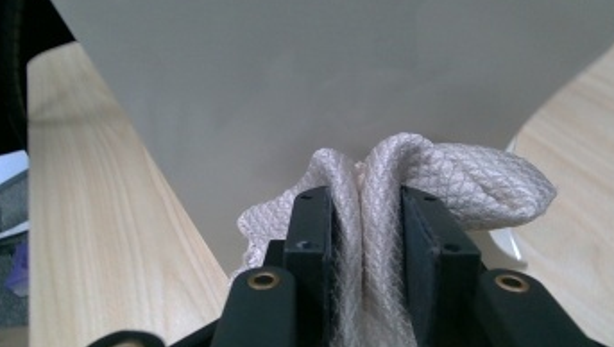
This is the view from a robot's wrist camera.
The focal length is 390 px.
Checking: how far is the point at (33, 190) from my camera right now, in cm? 27.2
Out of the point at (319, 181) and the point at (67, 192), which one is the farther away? point at (67, 192)
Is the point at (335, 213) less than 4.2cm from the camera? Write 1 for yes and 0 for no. 0
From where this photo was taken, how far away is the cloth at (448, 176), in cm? 9.8
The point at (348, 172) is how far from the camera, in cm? 9.5
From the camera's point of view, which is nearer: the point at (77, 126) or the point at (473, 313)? point at (473, 313)
